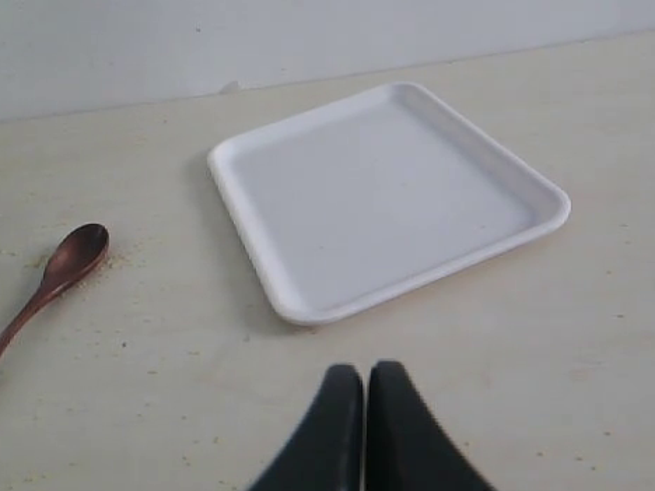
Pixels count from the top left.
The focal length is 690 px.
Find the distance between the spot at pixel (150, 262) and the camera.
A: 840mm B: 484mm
B: 484mm
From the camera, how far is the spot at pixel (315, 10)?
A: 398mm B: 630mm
B: 630mm
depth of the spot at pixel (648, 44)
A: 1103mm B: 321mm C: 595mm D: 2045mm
C: 595mm
